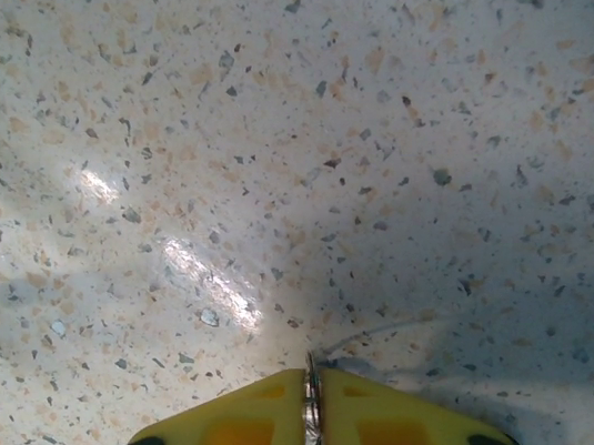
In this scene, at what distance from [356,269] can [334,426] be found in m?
0.038

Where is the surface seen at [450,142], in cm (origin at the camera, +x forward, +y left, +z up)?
(8.8, -3.1, 1.6)

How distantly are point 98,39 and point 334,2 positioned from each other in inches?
2.03

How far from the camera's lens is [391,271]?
95 millimetres

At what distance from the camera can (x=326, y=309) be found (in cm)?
9.9

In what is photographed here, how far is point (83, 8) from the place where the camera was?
0.094 metres

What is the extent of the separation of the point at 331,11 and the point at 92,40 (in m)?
0.052

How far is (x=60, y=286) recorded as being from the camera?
11.0cm

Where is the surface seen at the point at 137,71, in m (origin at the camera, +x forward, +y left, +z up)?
(0.095, 0.035, 0.033)

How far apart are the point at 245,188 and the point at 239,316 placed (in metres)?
0.031

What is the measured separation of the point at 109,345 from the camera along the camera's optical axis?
0.365 feet

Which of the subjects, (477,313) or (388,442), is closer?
(388,442)

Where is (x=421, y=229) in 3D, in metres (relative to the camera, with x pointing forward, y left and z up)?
(0.092, -0.027, -0.001)

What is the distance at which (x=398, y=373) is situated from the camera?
100mm

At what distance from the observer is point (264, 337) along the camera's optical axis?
0.104m

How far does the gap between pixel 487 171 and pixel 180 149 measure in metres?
0.066

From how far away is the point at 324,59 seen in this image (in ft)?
0.290

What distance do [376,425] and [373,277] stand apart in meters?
0.033

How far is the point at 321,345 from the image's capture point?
0.333 feet
